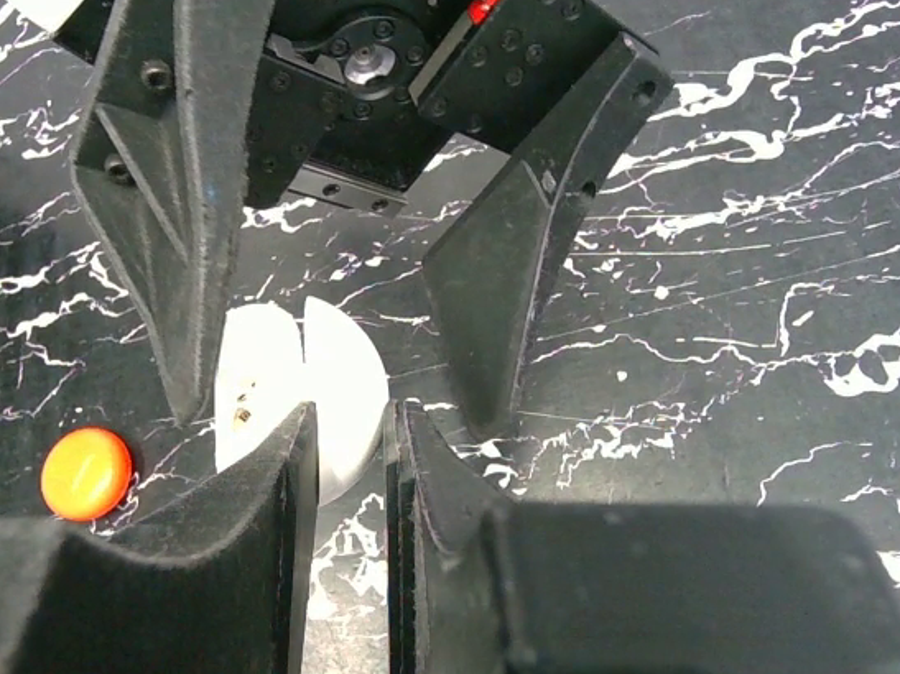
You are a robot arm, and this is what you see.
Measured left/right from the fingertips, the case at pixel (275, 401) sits 0.02 m left.
